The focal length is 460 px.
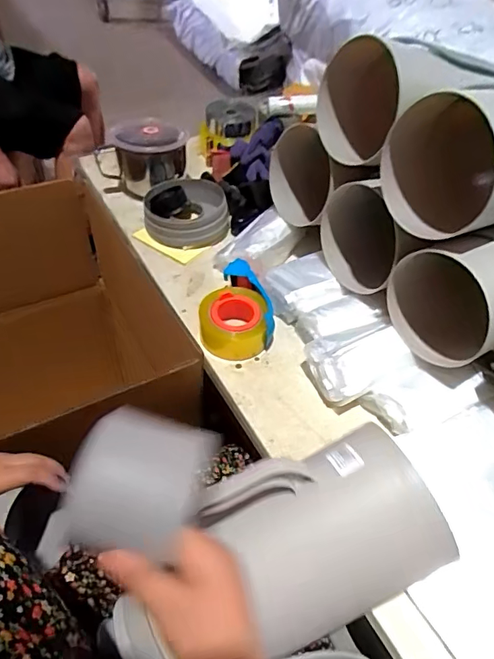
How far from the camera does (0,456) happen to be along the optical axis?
1.542 ft

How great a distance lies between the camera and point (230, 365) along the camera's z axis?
2.269 feet

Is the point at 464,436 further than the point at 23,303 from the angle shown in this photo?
No

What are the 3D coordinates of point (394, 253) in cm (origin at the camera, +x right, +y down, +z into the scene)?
(20.3, -9.9, 64.4)

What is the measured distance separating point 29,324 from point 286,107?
2.514ft

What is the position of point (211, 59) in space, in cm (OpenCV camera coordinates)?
(-17.8, -135.0, 252.2)

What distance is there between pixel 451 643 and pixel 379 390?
303 mm

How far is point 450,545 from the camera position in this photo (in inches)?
15.89

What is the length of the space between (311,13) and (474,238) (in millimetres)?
884

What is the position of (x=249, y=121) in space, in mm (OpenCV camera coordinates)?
(6, -421, 1008)

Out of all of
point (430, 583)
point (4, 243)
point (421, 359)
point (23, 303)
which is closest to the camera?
point (430, 583)

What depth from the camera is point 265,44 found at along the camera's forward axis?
2.300 meters

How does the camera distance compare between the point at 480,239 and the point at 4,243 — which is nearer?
the point at 480,239

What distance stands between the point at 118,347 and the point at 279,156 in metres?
0.634

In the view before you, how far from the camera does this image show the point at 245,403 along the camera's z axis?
0.640m

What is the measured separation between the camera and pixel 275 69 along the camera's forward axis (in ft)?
7.949

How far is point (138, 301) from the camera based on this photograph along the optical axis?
3.680 ft

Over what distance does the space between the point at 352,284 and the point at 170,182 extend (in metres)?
0.416

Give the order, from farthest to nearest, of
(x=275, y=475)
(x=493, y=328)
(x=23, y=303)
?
1. (x=23, y=303)
2. (x=493, y=328)
3. (x=275, y=475)

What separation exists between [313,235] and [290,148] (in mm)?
155

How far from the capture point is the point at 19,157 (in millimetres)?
1438

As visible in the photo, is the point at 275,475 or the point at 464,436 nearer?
the point at 275,475

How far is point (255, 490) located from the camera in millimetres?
400
